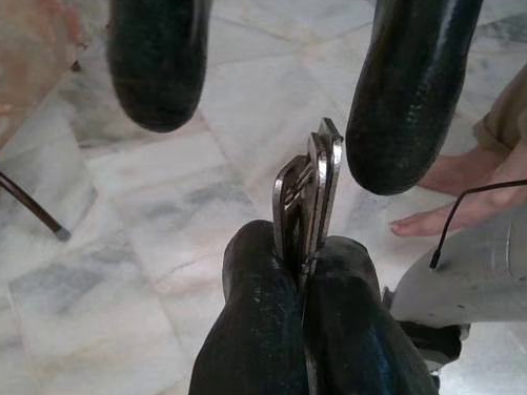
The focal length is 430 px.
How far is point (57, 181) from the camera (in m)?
1.019
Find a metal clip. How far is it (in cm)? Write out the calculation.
Pixel: (304, 189)
Opposite edges: (289, 268), (315, 132)
Size in pixels = √((315 - 289)² + (268 - 132)²) = 138 px
Actual size ≈ 2.7 cm
Distance = focal length · actual size / size in pixels = 430 · 2.7 / 138 = 8.4 cm
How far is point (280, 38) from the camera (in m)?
1.212
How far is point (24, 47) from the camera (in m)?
0.753
